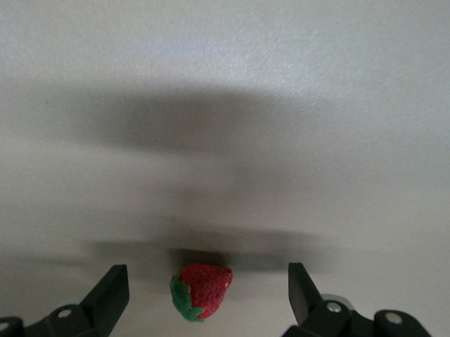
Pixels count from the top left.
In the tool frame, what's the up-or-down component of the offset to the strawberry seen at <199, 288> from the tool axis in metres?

down by 0.008 m

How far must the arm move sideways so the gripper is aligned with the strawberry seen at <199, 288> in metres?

left by 0.005 m

